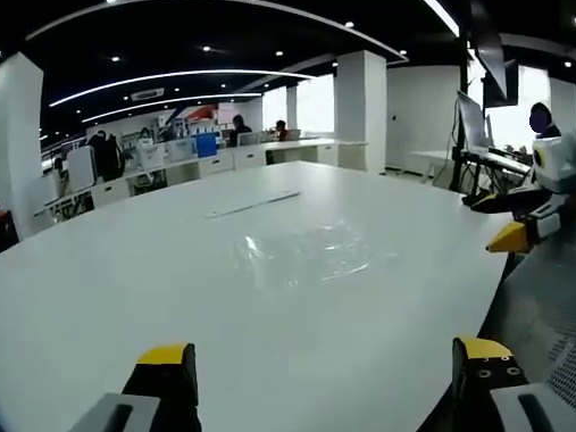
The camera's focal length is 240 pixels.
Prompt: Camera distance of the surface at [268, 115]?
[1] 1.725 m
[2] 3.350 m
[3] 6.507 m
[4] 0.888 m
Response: 3

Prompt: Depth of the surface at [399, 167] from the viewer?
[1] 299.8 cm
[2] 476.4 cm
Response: 2

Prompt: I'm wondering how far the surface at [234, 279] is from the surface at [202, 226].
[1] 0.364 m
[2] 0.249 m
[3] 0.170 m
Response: 2

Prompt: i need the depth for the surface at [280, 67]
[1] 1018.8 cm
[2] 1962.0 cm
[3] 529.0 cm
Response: 3

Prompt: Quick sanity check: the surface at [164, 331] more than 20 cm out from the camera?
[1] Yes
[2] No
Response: 1

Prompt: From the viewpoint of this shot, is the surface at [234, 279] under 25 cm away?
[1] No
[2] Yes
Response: 1

